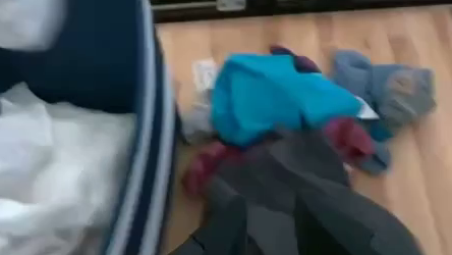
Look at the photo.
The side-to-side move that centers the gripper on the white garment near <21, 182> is 9 in left.
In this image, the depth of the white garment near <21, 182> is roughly 12 in.
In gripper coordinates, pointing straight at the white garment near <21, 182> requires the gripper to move down.
